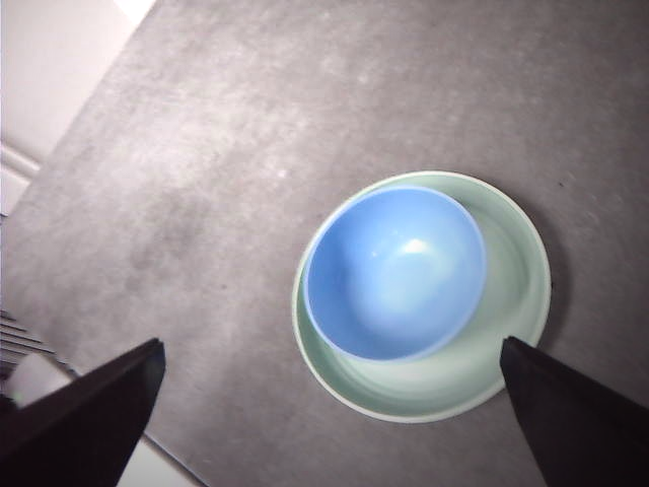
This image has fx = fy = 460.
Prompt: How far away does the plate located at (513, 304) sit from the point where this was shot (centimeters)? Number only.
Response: 33.4

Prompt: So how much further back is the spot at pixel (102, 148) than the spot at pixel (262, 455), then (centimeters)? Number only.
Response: 30.5

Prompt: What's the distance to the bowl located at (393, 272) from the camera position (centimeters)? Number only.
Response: 38.3

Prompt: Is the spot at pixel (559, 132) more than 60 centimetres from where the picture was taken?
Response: No.

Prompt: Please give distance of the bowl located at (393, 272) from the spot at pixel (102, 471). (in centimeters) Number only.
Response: 30.5

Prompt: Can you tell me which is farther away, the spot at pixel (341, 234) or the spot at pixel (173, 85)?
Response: spot at pixel (173, 85)

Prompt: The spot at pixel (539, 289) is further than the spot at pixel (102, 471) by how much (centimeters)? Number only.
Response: 21.7

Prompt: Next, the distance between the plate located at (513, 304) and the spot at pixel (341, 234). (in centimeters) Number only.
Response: 14.3

